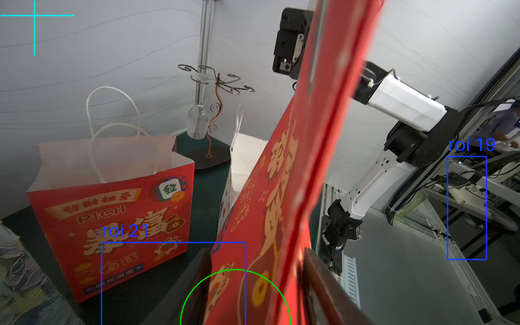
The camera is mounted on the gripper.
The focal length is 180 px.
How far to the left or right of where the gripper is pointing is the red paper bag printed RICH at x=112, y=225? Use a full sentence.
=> The lateral shift required before the jaws line up with the red paper bag printed RICH at x=112, y=225 is 243 mm left.
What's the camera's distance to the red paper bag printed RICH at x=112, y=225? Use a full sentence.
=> The range from the camera to the red paper bag printed RICH at x=112, y=225 is 305 mm.
